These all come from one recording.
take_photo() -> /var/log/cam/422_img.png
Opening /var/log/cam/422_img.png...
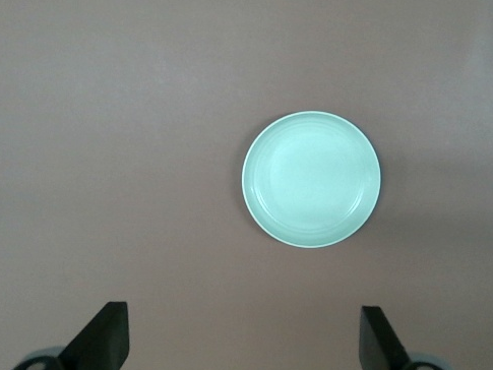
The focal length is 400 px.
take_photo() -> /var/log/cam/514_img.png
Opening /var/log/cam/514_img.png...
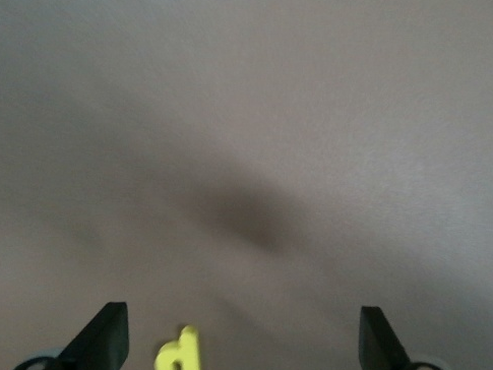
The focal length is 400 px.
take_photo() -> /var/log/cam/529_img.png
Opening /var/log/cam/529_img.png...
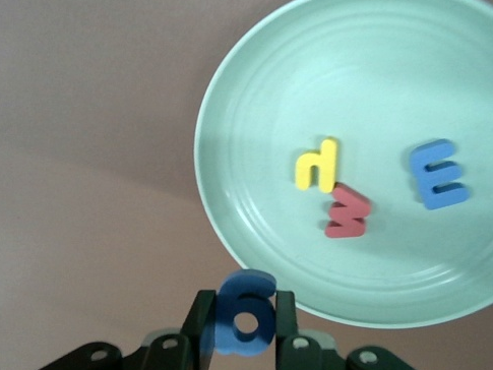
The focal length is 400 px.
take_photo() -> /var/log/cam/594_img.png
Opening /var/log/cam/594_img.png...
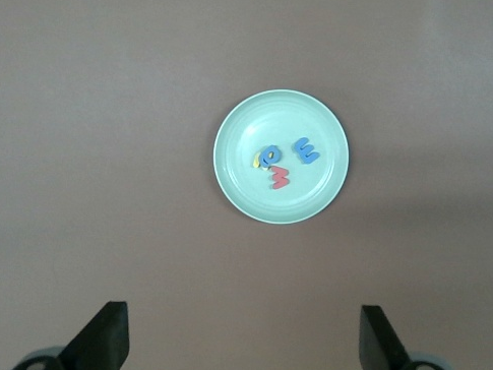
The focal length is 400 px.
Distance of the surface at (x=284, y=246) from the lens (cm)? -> 62.7 centimetres
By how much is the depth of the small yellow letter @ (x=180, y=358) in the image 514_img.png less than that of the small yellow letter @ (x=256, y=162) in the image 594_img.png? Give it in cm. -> 37.5 centimetres
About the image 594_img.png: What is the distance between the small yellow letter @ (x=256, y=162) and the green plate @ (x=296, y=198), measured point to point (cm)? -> 8.3 centimetres
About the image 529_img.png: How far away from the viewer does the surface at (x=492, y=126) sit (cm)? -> 19.3 centimetres
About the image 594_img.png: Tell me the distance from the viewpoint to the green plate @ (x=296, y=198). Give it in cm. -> 60.3 centimetres
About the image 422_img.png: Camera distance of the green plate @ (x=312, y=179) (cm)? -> 58.3 centimetres
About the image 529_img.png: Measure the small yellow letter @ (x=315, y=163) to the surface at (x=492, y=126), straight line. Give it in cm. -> 9.4 centimetres
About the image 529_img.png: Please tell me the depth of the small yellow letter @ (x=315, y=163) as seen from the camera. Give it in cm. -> 22.7 centimetres
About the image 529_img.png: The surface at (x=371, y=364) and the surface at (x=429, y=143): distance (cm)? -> 14.2 centimetres
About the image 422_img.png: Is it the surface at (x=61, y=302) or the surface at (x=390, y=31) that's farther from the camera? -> the surface at (x=61, y=302)
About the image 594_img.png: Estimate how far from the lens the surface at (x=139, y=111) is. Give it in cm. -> 60.6 centimetres
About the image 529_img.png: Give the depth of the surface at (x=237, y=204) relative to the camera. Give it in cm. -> 25.7 centimetres
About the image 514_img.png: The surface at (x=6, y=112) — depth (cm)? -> 20.6 centimetres
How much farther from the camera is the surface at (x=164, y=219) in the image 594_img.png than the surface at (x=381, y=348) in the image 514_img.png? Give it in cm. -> 51.2 centimetres
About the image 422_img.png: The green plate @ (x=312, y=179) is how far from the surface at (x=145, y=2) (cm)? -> 35.0 centimetres
